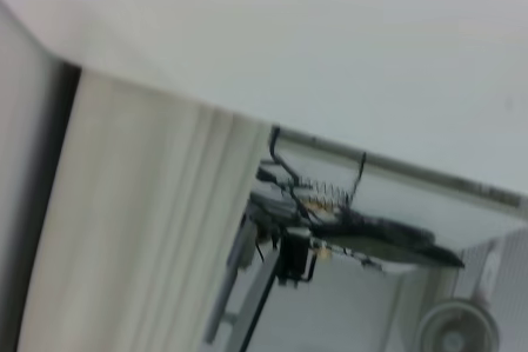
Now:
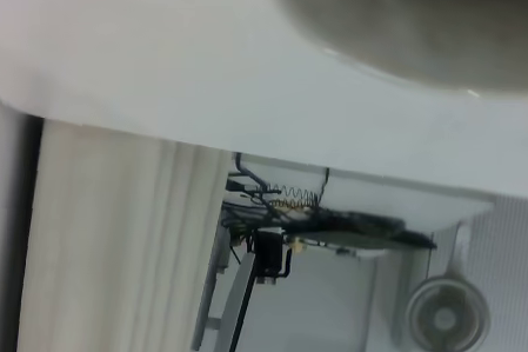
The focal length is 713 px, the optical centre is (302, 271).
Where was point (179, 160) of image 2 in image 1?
[215, 130]
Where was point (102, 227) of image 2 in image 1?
[127, 189]
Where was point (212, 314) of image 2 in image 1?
[229, 309]
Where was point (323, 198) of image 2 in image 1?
[355, 199]
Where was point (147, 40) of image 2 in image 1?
out of view
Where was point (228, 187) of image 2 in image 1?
[259, 176]
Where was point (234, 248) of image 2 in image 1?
[259, 246]
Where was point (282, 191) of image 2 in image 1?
[314, 186]
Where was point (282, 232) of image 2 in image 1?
[309, 234]
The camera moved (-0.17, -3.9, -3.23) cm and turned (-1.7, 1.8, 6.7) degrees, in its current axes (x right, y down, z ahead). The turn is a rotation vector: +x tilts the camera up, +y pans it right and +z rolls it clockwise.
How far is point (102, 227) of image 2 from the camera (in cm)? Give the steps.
Match in image 1: (127, 189)
Lens distortion: small
Corrected for the turn = (127, 189) rotated by (1.7, -1.8, -6.7) degrees = (93, 189)
Shift in y = 189 - 227 = -38 px
Pixels from centre = 189 - 271 = -82 px
Depth = (focal length * move down - pixels from centre * move ahead) / shift = (713 * (-3.9) - (-82) * (-3.23)) / (-38) = (-2780.7 - 264.86) / (-38) = -3045.56 / (-38) = 80.1 cm
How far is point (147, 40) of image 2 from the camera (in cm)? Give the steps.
Match in image 1: out of view, so can't triangulate
Depth by eye ~ 42.9 cm
